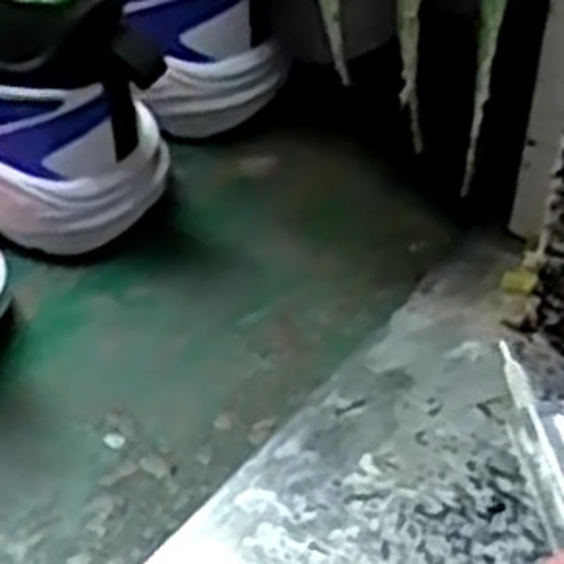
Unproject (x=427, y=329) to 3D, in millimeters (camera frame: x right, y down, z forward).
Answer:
(55, 18, 502)

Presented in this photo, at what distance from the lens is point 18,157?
1.803 feet

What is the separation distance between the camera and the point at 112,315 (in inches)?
21.59

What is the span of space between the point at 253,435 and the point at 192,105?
0.17 m

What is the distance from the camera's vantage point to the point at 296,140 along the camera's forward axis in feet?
2.01

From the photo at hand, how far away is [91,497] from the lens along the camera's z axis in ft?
1.59

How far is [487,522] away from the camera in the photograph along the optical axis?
17.37 inches

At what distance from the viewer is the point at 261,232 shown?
0.58 metres

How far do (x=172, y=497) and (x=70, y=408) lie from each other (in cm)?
5.9

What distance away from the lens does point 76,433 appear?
504 millimetres

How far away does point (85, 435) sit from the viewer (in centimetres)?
50.4

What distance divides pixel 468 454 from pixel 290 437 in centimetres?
6.3

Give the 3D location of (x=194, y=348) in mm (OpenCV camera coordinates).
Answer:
(-36, 27, 533)

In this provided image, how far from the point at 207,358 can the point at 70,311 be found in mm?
67

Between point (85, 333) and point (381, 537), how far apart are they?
168 millimetres

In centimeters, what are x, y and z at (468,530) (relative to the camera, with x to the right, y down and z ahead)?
(6.3, 8.3, 44.0)

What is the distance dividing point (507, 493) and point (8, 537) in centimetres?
18.0

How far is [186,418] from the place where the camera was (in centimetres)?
51.0
